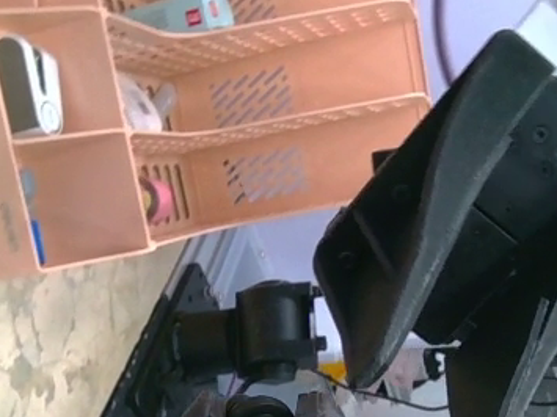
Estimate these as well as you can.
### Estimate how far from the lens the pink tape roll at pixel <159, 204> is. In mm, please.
578 mm

